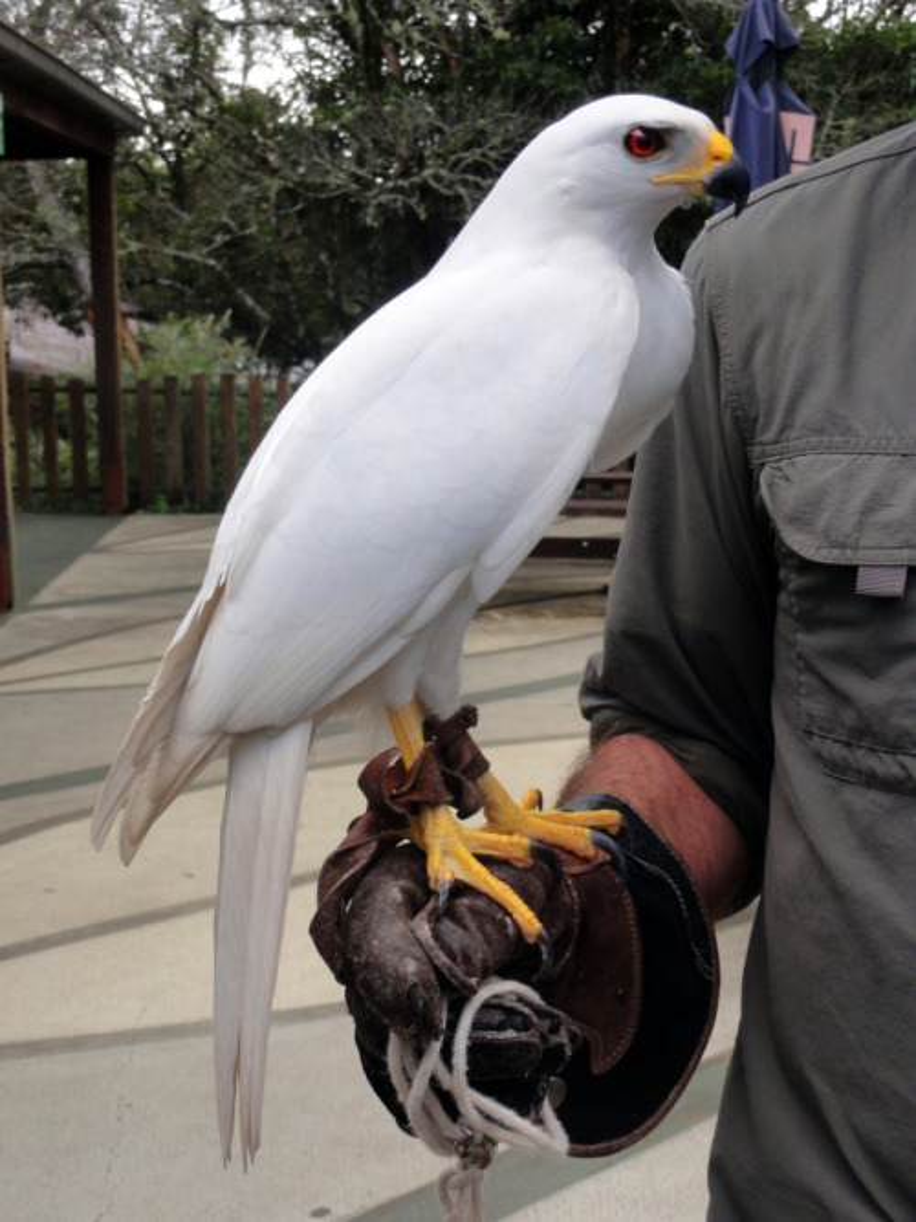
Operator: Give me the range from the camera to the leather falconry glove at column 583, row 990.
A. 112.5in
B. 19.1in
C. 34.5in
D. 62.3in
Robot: C
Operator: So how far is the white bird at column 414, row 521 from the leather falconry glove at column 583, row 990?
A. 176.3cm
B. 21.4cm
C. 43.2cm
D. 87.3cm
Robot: B
